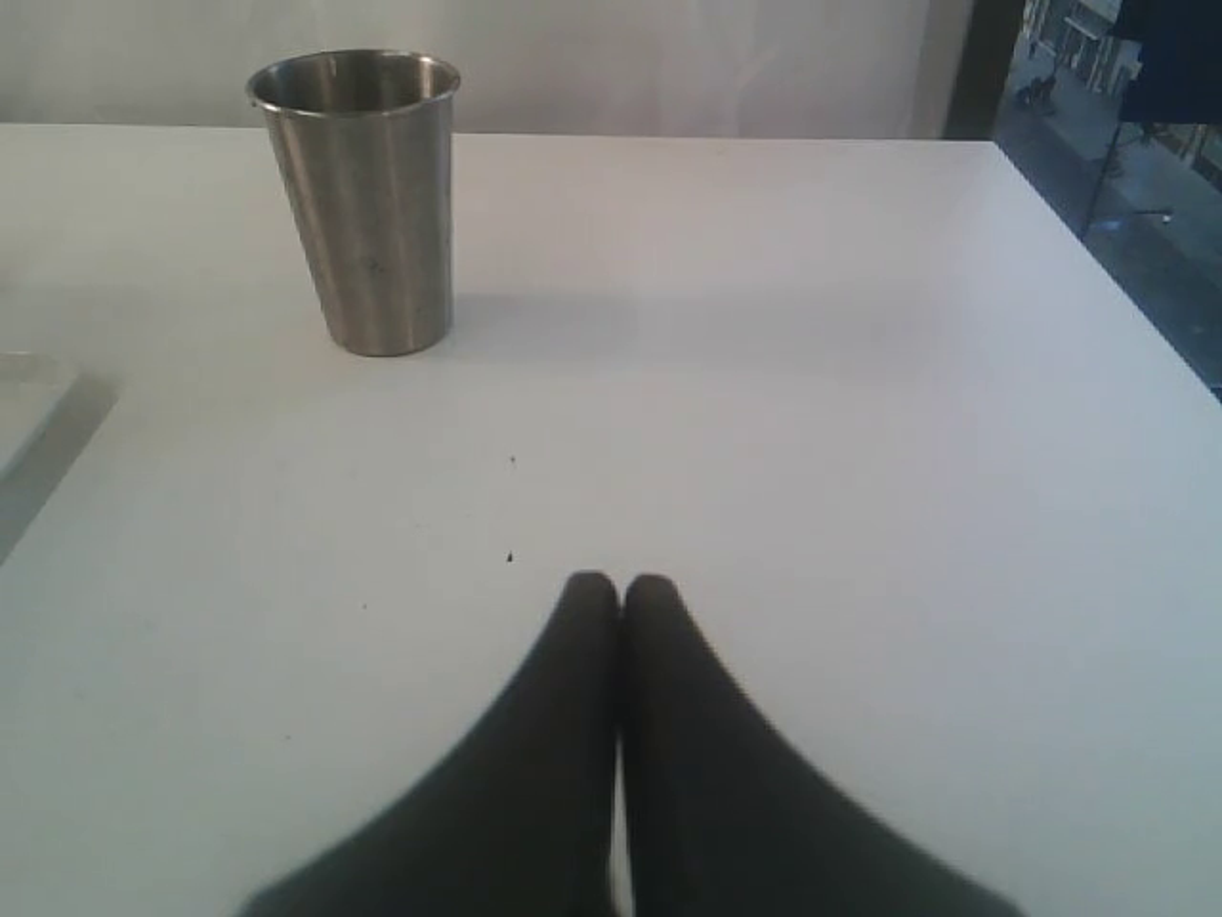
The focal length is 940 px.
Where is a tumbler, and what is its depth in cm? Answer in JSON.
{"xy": [365, 199], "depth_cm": 39.8}
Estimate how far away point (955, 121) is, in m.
0.776
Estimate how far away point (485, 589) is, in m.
0.333
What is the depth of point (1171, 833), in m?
0.259
